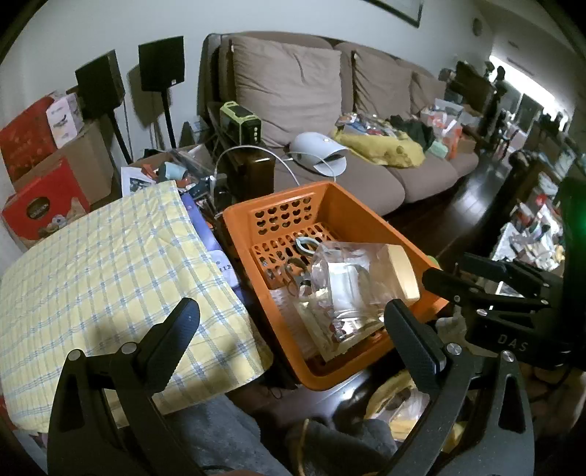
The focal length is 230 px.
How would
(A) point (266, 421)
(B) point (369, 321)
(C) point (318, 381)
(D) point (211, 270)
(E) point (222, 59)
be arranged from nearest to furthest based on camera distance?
1. (C) point (318, 381)
2. (B) point (369, 321)
3. (D) point (211, 270)
4. (A) point (266, 421)
5. (E) point (222, 59)

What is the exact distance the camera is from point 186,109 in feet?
2.991

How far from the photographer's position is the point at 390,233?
0.334m

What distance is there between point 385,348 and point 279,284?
8.01 inches

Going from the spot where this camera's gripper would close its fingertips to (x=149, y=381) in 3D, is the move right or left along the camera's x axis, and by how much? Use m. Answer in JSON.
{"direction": "left", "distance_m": 0.049}

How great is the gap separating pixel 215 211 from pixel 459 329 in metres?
0.762

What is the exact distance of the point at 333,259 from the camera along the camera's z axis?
0.312 meters

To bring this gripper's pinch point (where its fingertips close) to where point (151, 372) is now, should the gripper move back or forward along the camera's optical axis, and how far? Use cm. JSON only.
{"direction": "back", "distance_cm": 7.2}

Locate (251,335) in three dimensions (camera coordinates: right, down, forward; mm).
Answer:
(-47, 117, 244)

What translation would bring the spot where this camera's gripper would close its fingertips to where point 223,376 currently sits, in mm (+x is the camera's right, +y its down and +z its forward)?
(-71, 116, 69)

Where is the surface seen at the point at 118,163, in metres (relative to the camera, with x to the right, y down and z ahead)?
(-0.852, -0.353, 0.831)

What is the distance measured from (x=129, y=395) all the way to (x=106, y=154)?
0.996 metres

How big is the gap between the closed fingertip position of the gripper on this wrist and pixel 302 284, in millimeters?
182

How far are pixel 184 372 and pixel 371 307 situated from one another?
0.248 metres

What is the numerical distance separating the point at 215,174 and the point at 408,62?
1.668 m

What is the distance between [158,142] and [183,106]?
22.2 centimetres

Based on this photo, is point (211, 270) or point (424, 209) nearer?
point (211, 270)

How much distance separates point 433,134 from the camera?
0.995m

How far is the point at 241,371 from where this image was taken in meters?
0.208

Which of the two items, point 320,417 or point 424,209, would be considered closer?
point 320,417

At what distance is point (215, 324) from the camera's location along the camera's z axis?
236 millimetres

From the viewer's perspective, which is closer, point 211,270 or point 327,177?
point 211,270

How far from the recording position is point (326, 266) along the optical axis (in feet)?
1.006

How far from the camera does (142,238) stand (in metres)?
0.310

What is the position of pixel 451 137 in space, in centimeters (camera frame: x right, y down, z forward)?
(92.8, -56.7, 96.6)

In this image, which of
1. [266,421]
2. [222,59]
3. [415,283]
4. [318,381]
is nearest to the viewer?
[318,381]

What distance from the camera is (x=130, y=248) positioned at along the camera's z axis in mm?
295
